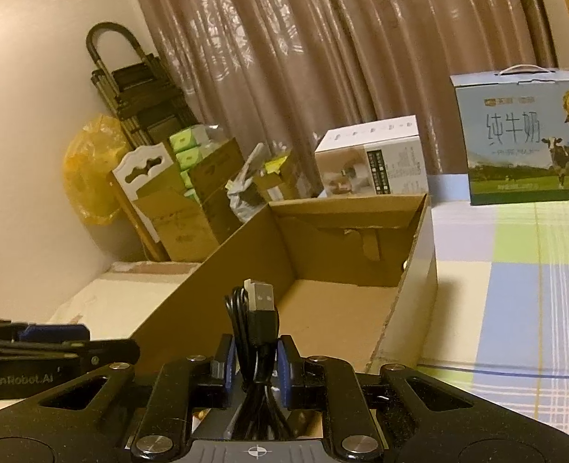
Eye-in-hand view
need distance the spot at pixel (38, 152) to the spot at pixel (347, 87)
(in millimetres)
About 1410 mm.
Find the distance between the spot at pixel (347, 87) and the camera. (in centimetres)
Approximately 143.2 cm.
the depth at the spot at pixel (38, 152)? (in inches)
49.8 in, roughly.
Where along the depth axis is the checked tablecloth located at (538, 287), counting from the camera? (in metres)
About 0.338 m.
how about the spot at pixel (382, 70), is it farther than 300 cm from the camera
No.
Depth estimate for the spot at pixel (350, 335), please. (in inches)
About 15.2 in.
